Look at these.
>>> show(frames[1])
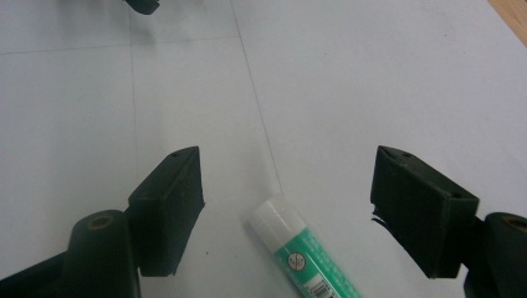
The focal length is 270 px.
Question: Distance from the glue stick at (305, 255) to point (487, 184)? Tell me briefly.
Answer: Straight line: 166 mm.

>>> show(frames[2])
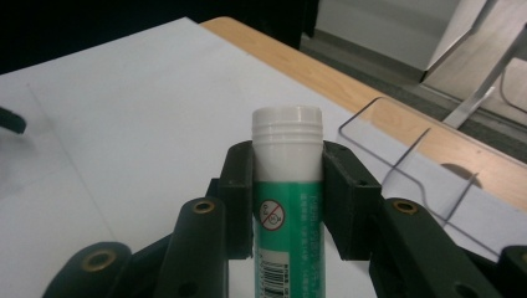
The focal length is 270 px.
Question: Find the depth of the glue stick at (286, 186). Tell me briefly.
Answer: Depth: 86 mm.

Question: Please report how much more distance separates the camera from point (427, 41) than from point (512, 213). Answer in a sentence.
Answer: Point (427, 41) is 1157 mm farther back.

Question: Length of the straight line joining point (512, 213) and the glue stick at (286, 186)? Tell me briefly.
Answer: Roughly 297 mm.

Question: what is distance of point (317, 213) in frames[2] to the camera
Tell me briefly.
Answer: Depth: 88 mm.

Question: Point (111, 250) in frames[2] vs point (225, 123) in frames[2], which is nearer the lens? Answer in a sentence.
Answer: Point (111, 250) in frames[2] sits closer.

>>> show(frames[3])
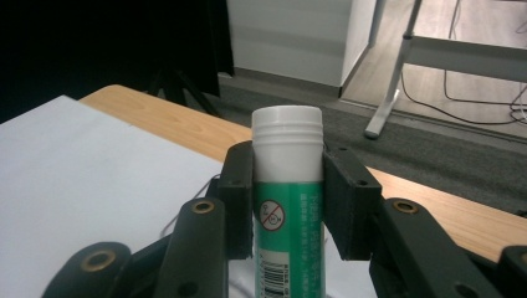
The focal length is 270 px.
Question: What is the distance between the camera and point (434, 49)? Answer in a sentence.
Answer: It's 1301 mm away.

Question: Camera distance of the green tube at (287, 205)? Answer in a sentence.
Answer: I'd say 85 mm.

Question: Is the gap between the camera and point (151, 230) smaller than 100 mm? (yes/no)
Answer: No.

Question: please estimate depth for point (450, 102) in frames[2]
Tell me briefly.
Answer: Approximately 1431 mm.

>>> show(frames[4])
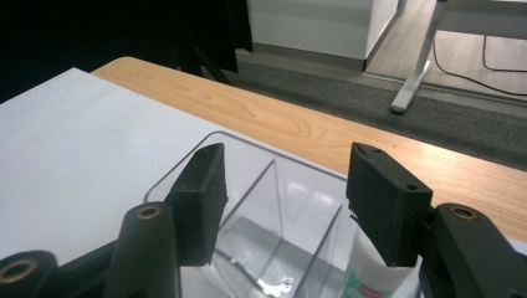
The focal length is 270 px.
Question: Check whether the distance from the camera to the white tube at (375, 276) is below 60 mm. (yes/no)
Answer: No.

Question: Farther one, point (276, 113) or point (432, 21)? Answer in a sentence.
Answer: Point (432, 21) is more distant.

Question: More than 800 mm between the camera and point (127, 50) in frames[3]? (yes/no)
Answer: Yes.

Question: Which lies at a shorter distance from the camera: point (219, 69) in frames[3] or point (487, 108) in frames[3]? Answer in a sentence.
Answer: The nearer one is point (487, 108) in frames[3].

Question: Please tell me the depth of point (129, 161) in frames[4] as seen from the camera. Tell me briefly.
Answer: Close to 305 mm.

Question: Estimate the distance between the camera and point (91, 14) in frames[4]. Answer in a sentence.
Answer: The camera is 928 mm from point (91, 14) in frames[4].

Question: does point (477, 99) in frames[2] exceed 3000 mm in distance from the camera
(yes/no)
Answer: No.

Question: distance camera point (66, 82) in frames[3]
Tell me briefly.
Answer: 952 mm, roughly.

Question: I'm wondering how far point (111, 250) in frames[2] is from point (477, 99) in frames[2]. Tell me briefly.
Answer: Roughly 1745 mm in a straight line.

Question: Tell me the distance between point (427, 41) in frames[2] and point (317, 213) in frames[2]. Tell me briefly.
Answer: About 1684 mm, straight-line.

